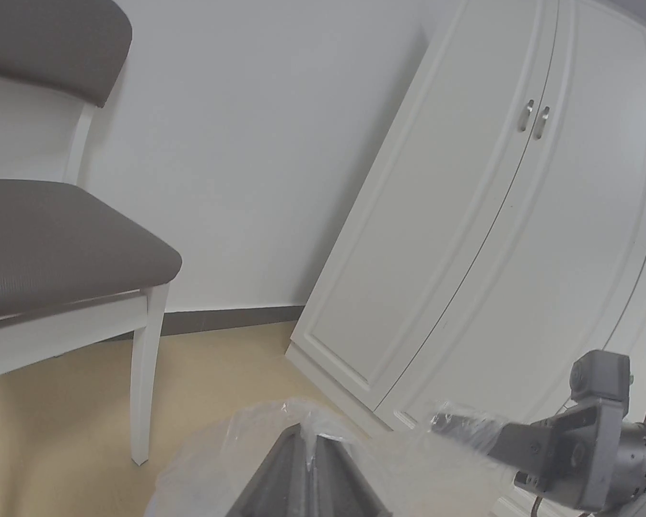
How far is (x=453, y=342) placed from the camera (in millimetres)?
583

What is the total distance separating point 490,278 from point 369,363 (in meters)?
0.418

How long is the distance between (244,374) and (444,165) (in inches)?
34.10

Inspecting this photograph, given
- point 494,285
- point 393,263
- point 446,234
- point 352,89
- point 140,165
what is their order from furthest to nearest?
point 352,89
point 393,263
point 446,234
point 494,285
point 140,165

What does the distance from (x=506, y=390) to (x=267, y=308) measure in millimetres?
910

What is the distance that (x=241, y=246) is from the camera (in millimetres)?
810

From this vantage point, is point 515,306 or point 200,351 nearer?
point 515,306

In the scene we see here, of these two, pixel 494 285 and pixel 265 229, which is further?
pixel 265 229

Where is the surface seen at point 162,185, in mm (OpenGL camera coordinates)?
(-387, 192, -539)

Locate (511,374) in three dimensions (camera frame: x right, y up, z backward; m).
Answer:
(0.477, -0.265, -0.489)

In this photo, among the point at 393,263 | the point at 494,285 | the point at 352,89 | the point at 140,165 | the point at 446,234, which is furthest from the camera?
the point at 352,89

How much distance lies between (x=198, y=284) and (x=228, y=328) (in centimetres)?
26.2

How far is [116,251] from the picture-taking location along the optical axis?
0.192m

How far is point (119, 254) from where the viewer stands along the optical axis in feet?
0.630

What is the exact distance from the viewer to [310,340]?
32.83 inches

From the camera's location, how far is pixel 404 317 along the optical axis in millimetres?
668

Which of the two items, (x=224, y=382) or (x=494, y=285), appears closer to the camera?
(x=494, y=285)

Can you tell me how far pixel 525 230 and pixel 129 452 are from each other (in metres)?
1.012

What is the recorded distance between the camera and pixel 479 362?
1.762ft

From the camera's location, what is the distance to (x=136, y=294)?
22.6 cm

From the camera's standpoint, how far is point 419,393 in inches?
23.88

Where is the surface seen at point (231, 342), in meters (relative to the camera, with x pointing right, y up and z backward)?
(-0.337, -0.302, -0.843)

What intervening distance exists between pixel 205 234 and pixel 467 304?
745 mm
